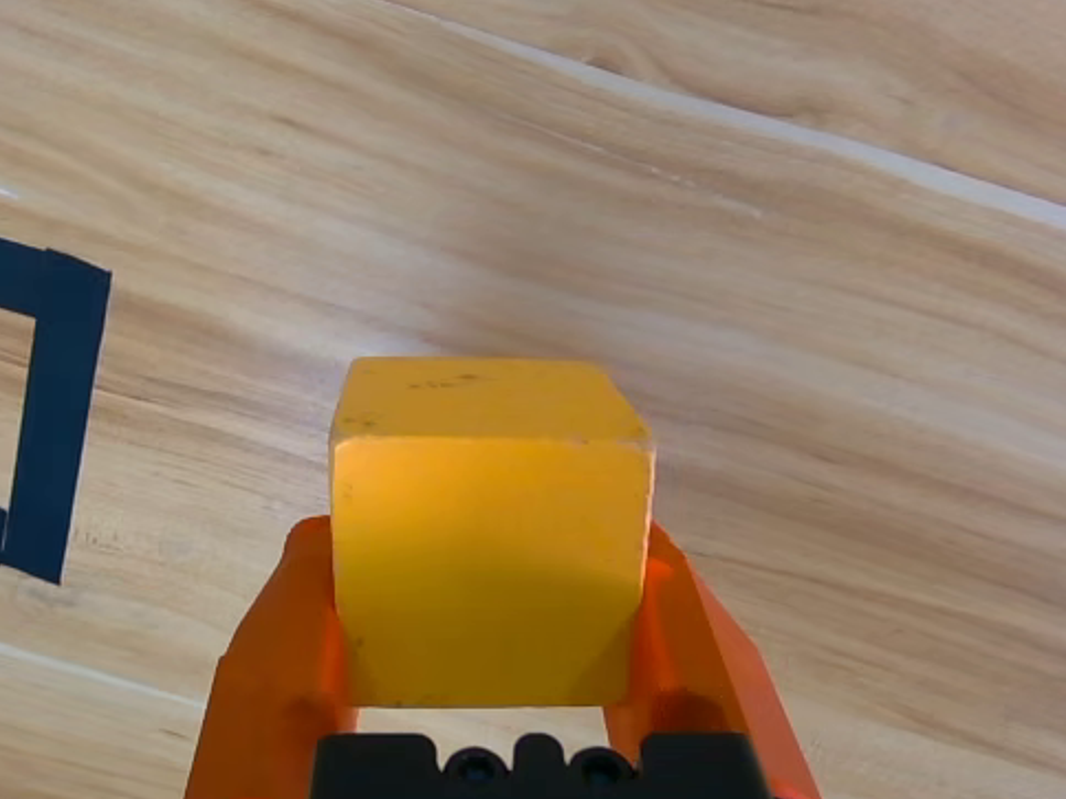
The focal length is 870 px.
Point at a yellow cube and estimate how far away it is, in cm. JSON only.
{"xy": [492, 478], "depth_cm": 11.3}
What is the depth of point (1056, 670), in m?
0.263
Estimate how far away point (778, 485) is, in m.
0.251
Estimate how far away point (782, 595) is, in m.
0.262
